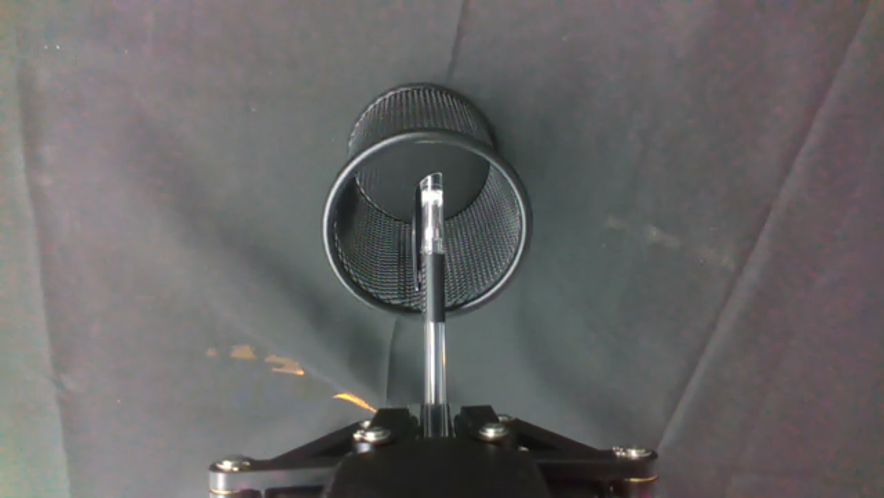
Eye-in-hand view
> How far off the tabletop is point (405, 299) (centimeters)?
8.3
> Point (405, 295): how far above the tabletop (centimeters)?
7.9
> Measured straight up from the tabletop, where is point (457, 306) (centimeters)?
9.1
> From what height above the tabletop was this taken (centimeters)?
33.5
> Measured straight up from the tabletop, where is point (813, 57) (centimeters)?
0.0
